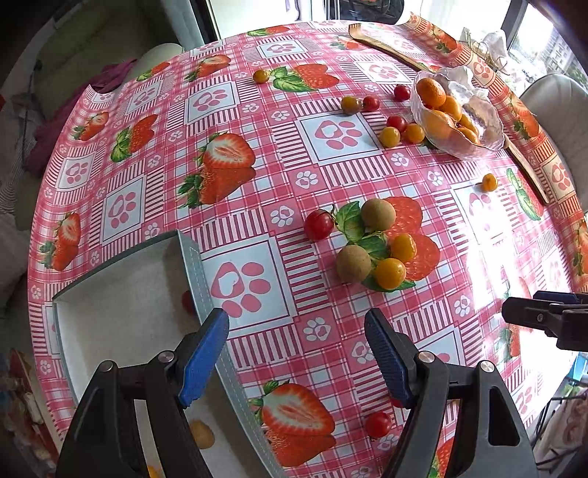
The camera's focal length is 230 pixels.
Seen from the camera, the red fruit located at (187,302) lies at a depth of fifteen centimetres.
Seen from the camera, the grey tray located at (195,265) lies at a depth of sixteen centimetres.
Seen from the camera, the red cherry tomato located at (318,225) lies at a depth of sixteen centimetres.
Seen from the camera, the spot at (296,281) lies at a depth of seventeen centimetres.
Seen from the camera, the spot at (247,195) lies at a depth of nineteen centimetres.
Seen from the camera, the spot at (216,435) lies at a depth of thirteen centimetres.
